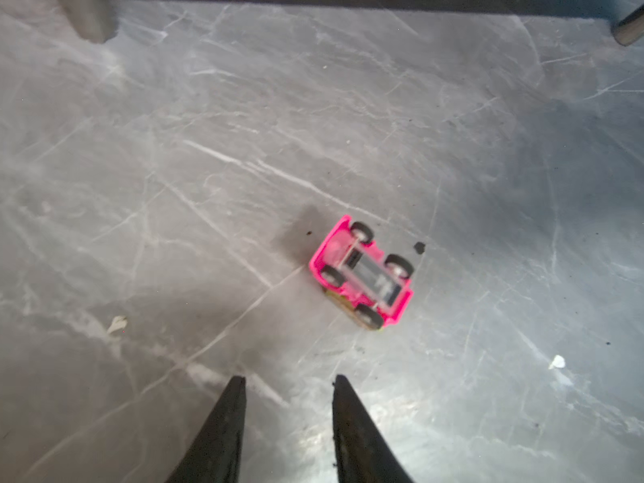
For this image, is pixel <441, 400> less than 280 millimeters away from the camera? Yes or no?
Yes.

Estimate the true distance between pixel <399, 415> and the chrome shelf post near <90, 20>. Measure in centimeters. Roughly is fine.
25 centimeters.

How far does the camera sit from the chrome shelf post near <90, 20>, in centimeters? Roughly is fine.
12 centimeters.

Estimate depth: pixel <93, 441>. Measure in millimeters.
101 millimeters.

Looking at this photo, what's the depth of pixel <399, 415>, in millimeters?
147 millimeters.

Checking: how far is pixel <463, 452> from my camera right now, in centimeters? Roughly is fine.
15 centimeters.

